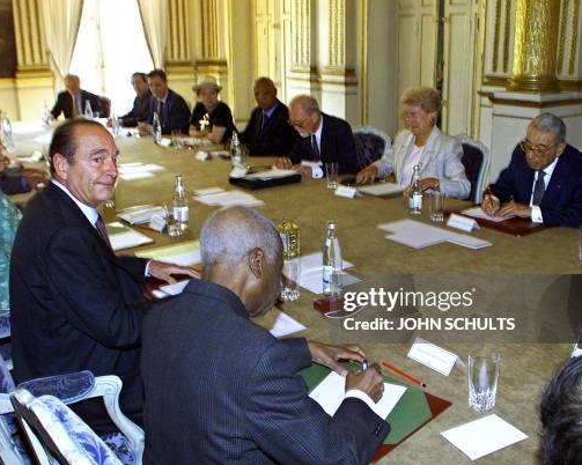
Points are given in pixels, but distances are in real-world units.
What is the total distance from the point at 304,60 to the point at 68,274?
7200 millimetres

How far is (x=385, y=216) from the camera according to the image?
11.0ft

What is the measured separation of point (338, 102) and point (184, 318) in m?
7.12

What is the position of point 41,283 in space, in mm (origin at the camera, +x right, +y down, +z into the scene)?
(-785, 162, 2025)

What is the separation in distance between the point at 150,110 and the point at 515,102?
12.9 feet

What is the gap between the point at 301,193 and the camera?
3.88 m

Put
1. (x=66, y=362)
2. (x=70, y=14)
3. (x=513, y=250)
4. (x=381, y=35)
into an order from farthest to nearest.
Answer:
(x=70, y=14) → (x=381, y=35) → (x=513, y=250) → (x=66, y=362)

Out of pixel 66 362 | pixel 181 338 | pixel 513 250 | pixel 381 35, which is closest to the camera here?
pixel 181 338

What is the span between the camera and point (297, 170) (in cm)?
433

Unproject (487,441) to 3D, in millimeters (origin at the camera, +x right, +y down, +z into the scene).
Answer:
(444, 471, 1506)

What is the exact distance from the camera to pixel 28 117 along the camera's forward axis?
9.19 m

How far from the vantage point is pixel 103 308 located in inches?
79.1

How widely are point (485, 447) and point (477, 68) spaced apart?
5801 mm

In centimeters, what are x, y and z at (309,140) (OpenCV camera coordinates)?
(14, -68, 482)

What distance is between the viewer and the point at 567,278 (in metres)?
2.47

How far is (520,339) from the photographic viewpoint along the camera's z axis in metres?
2.03

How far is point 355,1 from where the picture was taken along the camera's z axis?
786 centimetres

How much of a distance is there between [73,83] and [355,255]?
231 inches

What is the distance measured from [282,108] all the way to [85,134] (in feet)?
11.4

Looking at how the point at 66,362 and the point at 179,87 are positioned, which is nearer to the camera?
the point at 66,362

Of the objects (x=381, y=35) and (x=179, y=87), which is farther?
(x=179, y=87)

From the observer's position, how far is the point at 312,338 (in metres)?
2.04
